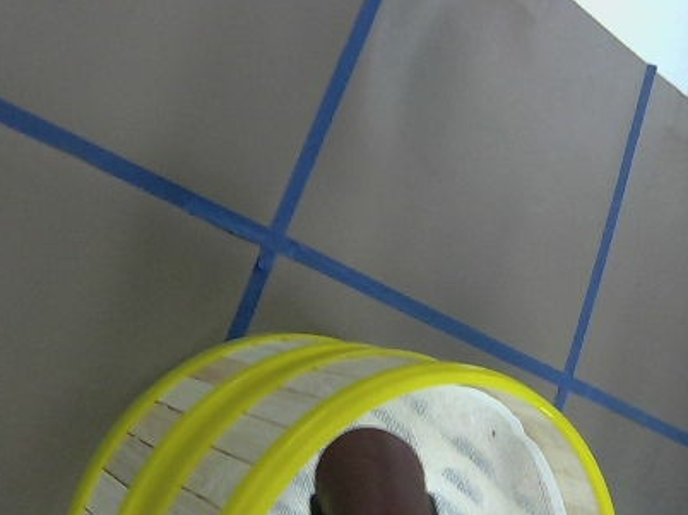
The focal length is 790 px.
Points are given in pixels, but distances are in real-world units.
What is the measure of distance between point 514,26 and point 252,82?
0.192m

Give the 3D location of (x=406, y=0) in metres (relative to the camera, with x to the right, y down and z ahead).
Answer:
(0.035, -0.146, 0.453)

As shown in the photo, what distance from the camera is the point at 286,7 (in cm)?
40.9

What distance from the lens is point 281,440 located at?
0.914 feet

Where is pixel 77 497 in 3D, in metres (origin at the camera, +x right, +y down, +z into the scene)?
(-0.119, 0.107, 0.349)

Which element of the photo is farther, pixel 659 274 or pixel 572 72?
pixel 659 274

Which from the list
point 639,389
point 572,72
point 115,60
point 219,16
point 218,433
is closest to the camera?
point 218,433

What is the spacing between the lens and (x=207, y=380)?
34.9 centimetres

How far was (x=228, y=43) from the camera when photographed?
391 mm

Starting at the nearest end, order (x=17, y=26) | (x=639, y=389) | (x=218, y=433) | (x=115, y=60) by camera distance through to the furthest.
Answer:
1. (x=218, y=433)
2. (x=17, y=26)
3. (x=115, y=60)
4. (x=639, y=389)

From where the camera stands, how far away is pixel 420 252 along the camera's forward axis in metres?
0.463

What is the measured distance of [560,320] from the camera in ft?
1.740

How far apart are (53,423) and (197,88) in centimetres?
17.0

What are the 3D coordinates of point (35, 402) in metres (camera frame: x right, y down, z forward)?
(-0.136, 0.064, 0.343)

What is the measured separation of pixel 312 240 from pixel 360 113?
76 mm

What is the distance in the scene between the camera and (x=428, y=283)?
0.467 meters

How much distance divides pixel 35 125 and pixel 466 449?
240 mm

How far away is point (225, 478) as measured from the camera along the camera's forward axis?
27.9 cm

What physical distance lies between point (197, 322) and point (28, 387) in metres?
0.084

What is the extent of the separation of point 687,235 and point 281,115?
0.356 m

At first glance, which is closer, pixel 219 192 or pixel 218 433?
pixel 218 433

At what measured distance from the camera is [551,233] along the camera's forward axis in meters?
0.524

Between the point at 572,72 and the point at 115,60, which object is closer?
the point at 115,60
